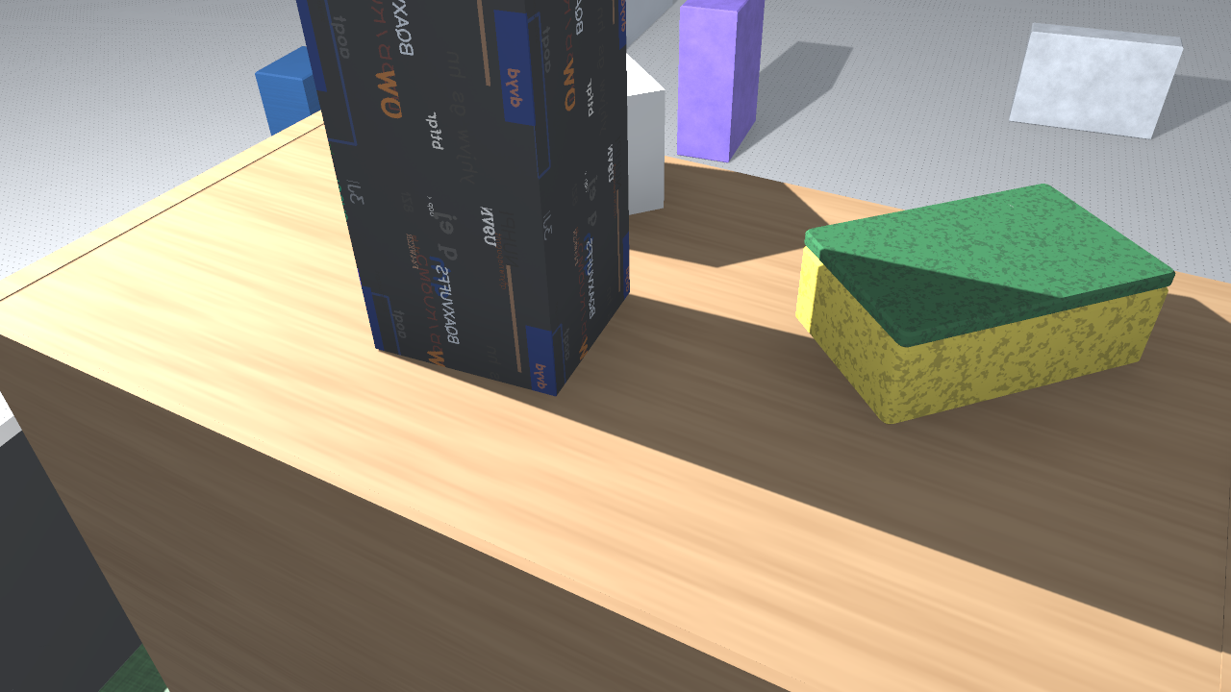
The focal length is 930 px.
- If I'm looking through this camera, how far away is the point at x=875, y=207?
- From the viewpoint of this photo, the point at x=875, y=207 is 0.432 m away.
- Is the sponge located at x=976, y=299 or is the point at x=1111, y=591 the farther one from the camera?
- Comparing the point at x=1111, y=591 and the sponge located at x=976, y=299, the more distant object is the sponge located at x=976, y=299.
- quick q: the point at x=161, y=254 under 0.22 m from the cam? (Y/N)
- N
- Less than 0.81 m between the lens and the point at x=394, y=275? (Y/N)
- Y
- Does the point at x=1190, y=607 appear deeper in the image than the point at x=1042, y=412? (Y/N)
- N
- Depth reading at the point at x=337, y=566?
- The point at x=337, y=566 sits 0.333 m from the camera.
